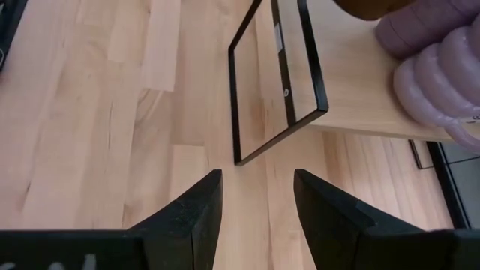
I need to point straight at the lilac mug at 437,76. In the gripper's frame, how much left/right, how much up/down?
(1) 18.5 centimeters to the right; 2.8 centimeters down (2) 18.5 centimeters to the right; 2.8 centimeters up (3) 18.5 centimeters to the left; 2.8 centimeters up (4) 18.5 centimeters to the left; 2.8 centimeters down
2
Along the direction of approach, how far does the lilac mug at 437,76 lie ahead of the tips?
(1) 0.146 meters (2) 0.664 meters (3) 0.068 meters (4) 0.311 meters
1
